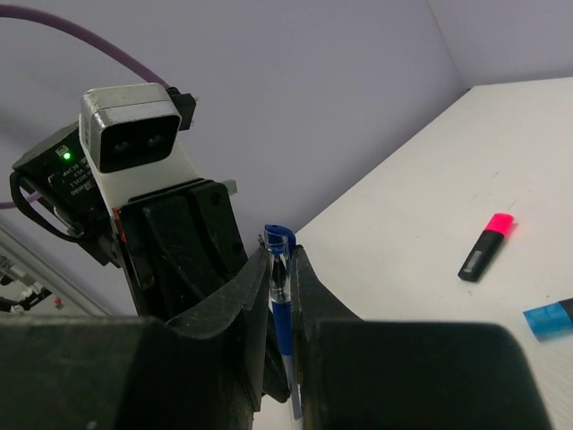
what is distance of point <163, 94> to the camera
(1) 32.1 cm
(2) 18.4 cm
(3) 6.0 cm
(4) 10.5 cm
(2)
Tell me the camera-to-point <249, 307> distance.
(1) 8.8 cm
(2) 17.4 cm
(1)
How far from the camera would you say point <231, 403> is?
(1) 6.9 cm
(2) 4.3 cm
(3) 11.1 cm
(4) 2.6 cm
(1)
